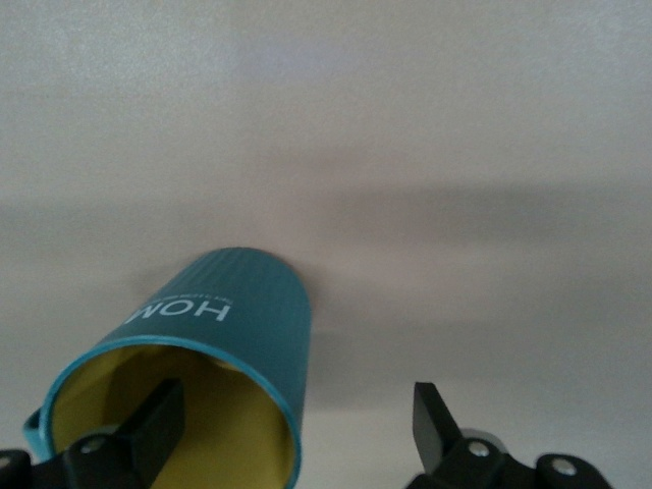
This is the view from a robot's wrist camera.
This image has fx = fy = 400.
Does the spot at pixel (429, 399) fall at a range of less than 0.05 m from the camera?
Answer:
No
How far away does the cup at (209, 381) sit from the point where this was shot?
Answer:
0.204 m, roughly.
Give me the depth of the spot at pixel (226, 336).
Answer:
It's roughly 0.124 m from the lens.
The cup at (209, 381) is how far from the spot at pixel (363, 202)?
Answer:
Roughly 0.122 m in a straight line.
